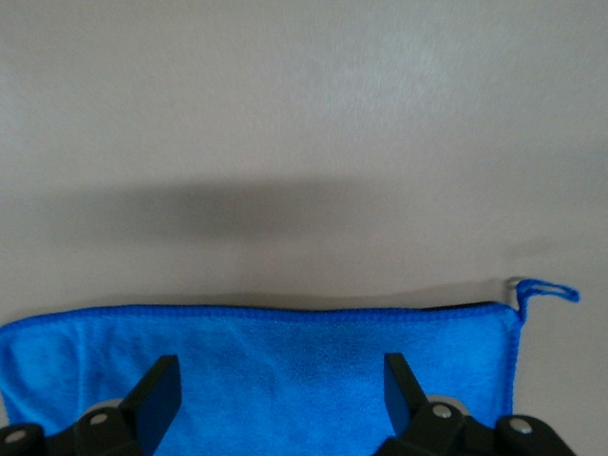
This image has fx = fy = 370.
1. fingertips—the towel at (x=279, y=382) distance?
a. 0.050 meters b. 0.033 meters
a
